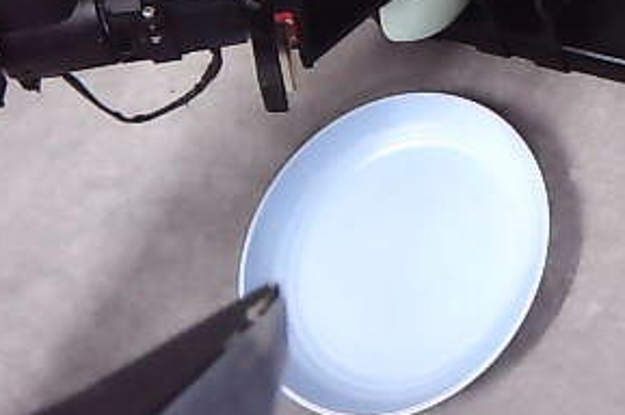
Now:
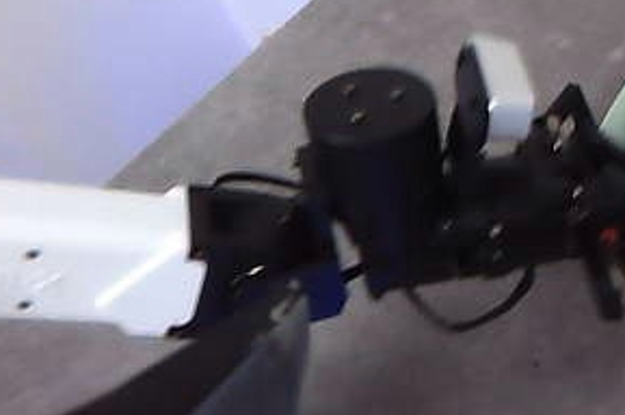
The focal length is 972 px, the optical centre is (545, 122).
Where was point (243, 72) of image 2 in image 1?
out of view
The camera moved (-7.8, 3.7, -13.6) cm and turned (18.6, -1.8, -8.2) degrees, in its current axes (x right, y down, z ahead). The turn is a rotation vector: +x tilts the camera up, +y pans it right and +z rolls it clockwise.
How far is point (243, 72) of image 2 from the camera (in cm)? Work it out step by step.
In image 1: out of view, so can't triangulate
Estimated depth ≈ 107.6 cm
